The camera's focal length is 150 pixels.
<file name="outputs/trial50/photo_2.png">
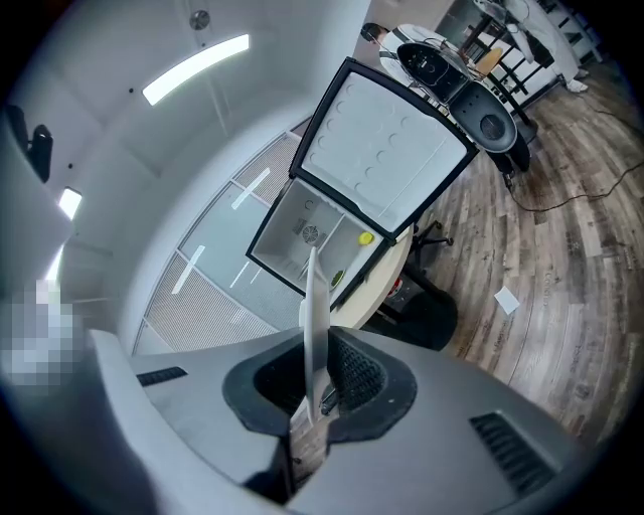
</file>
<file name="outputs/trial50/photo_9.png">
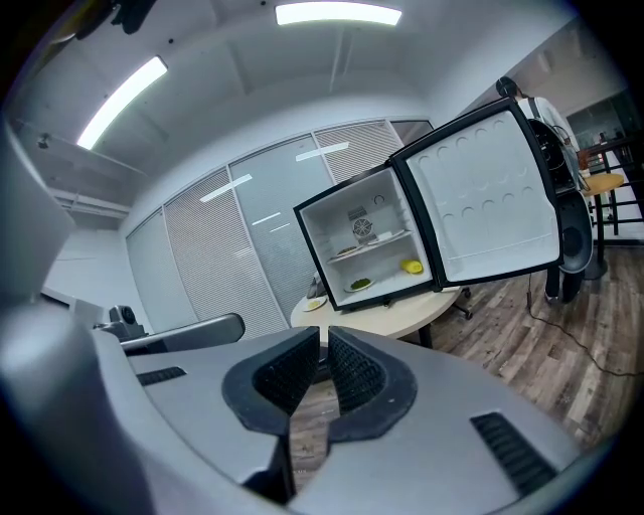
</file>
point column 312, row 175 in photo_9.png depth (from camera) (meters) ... 1.63
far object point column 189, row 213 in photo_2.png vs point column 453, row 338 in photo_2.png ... point column 189, row 213 in photo_2.png
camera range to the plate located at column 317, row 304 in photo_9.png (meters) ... 0.81
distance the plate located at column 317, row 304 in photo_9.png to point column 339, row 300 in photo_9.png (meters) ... 0.24
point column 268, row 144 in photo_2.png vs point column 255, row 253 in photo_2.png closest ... point column 255, row 253 in photo_2.png
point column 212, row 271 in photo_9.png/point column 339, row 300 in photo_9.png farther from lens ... point column 212, row 271 in photo_9.png
